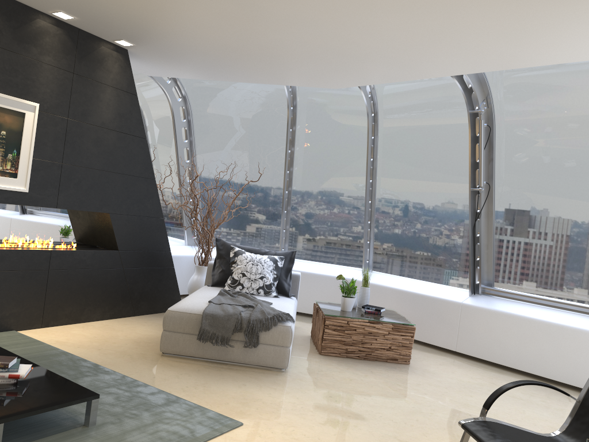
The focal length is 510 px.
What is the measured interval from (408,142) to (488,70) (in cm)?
209

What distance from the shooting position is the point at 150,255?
5.99 metres

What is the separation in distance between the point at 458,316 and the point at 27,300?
4593 mm

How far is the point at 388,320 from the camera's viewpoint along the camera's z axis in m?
5.35

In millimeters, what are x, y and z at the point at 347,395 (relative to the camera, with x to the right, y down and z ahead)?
(428, 1400, 4106)

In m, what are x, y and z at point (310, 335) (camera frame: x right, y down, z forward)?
(0.19, 1.36, 6.08)

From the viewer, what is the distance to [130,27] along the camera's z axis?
4.68 metres

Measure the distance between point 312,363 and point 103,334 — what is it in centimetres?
205

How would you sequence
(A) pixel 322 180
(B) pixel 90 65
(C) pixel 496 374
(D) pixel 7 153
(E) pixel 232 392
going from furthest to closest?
(A) pixel 322 180, (C) pixel 496 374, (B) pixel 90 65, (D) pixel 7 153, (E) pixel 232 392

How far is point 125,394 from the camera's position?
3.49 m

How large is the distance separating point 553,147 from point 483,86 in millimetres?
985

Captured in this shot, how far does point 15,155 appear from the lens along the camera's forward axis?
14.7ft

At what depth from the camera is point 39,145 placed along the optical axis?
15.3 feet

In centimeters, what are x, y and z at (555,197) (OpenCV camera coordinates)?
(282, -26, 551)

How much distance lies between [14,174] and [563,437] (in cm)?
456

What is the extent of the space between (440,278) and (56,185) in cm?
471

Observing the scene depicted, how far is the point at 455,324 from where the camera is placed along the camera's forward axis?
5988 mm

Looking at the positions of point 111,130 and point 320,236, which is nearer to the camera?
point 111,130

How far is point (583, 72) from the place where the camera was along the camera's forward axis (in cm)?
492

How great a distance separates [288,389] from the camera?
4050 mm

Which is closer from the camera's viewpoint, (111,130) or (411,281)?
(111,130)

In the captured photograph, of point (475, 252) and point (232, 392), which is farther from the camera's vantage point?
point (475, 252)

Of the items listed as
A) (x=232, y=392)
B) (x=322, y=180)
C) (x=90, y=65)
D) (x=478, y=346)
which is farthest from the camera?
(x=322, y=180)
